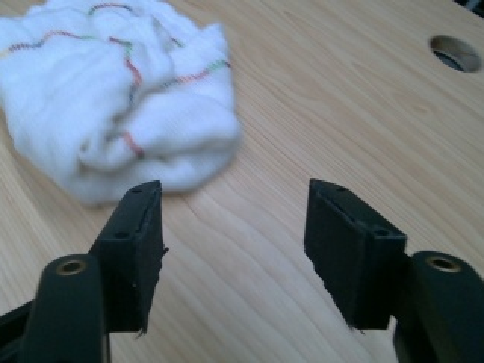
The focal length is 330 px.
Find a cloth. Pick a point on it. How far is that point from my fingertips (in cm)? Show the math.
Where the fingertips would meet: at (232, 200), depth ≈ 11.2 cm
Cloth: at (106, 91), depth ≈ 16.2 cm
Forward = object depth − fingertip depth = 16.2 − 11.2 = 5.0 cm
Right of the fingertips ≈ -5.8 cm
Down from the fingertips ≈ -5.1 cm
Straight-line distance = √(forward² + right² + down²) = √(5.0² + (-5.8)² + (-5.1)²) = 9.2 cm
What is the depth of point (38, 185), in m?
0.172
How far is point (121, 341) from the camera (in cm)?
14.2
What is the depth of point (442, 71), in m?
0.275
